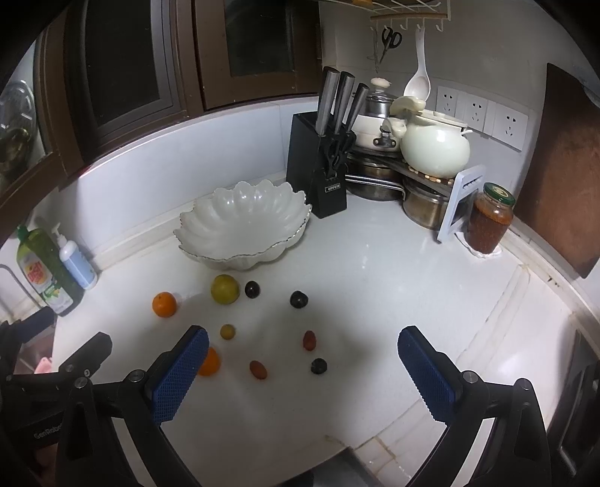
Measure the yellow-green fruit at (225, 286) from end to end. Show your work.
True size: about 4.8 cm
Edges: (225, 274), (225, 304)
Size in the image = 304 - 274 = 30 px
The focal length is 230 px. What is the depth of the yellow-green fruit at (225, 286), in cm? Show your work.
Depth = focal length * true size / size in the image = 230 * 4.8 / 30 = 36.8 cm
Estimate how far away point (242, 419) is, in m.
0.233
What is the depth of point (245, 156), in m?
0.534
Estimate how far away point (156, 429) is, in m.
0.043
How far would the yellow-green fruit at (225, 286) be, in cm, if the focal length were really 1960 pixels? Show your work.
Depth = focal length * true size / size in the image = 1960 * 4.8 / 30 = 313.6 cm
